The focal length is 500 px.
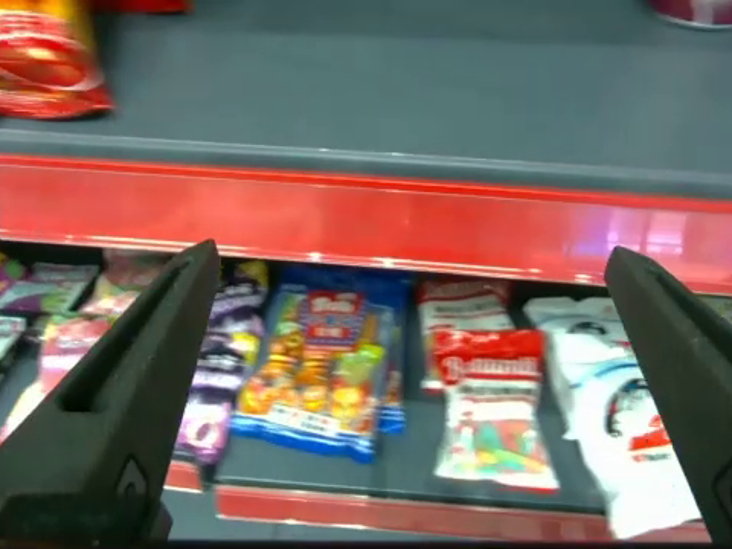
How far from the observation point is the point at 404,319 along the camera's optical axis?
0.64 meters

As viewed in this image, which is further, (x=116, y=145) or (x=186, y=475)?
(x=186, y=475)

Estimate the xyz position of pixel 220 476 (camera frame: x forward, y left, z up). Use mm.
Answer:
(543, 156, -218)

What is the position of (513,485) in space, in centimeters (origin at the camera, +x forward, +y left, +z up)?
(51.3, -15.3, -21.9)

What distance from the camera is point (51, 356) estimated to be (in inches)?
24.26

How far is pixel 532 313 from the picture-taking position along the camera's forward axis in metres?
0.63

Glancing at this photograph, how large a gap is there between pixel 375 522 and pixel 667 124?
0.46 m

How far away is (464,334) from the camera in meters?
0.59

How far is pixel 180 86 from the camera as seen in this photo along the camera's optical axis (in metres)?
0.27

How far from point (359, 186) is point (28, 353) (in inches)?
24.47

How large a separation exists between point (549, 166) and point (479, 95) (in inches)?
2.63

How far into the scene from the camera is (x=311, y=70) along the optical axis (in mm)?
276

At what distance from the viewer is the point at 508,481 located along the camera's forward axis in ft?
1.68

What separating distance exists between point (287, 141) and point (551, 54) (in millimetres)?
161

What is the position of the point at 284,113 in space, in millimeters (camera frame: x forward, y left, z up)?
(247, 39, 77)

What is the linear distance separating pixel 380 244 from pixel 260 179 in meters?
0.06

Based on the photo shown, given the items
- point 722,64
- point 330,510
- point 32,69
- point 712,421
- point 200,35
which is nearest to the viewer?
point 712,421

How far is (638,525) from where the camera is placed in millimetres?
470

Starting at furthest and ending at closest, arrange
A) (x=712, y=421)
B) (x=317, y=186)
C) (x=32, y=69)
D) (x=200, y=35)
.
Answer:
(x=200, y=35) → (x=32, y=69) → (x=317, y=186) → (x=712, y=421)

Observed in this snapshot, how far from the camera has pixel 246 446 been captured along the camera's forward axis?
555 mm

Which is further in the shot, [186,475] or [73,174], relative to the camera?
[186,475]

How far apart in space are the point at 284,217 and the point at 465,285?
18.47 inches

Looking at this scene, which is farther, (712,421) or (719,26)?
(719,26)
